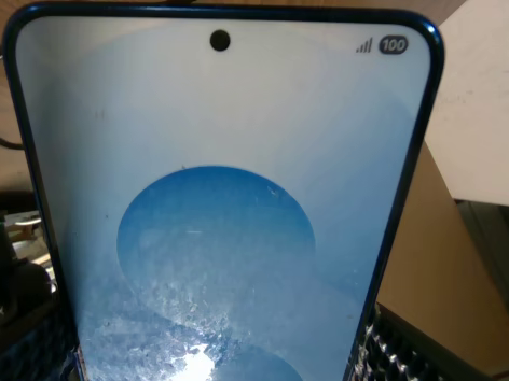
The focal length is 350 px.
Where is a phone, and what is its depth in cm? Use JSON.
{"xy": [223, 120], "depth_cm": 6.5}
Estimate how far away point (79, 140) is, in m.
0.068
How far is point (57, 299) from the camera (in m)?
0.085
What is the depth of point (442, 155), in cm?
82.4
